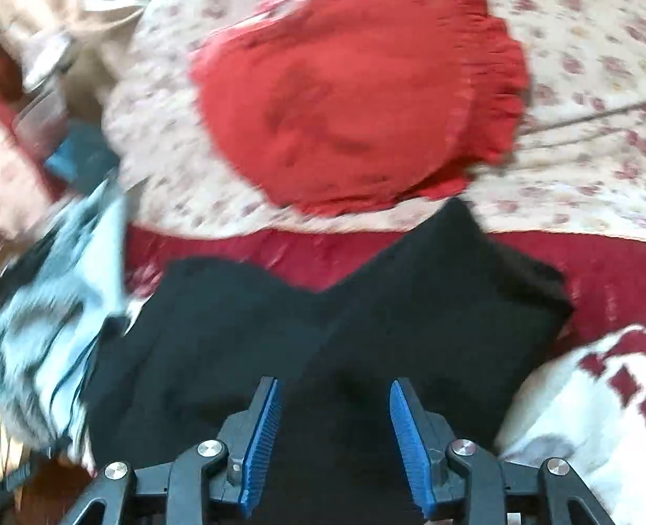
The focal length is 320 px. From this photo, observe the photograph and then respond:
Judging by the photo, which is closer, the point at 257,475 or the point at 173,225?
the point at 257,475

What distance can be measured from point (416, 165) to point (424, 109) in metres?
0.068

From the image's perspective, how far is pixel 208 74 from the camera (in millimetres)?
364

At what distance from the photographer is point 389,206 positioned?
0.387m

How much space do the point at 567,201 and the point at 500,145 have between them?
0.322ft

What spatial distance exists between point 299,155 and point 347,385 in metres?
0.289

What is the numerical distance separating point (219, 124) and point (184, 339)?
287mm

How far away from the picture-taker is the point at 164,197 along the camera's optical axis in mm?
626

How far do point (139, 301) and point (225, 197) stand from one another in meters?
0.250

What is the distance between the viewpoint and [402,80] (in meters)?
0.279

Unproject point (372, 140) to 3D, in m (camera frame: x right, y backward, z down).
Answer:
(0.052, -0.329, -0.132)

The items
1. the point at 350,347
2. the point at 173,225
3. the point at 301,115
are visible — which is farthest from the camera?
the point at 173,225

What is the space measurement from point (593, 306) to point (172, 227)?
651 millimetres

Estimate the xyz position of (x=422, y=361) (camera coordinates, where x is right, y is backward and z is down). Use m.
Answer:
(0.052, -0.157, 0.051)

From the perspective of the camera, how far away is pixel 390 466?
0.141 metres

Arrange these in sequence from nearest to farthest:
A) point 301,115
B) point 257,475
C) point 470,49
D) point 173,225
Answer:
point 257,475 < point 470,49 < point 301,115 < point 173,225

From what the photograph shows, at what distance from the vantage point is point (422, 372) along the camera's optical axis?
154mm

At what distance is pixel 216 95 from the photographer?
373 mm

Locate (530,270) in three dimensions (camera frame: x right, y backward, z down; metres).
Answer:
(0.131, -0.175, 0.001)

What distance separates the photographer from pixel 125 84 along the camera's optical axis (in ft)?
2.108

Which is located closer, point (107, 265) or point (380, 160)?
point (380, 160)

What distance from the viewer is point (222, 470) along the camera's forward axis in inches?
2.63

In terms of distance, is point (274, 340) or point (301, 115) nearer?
point (274, 340)
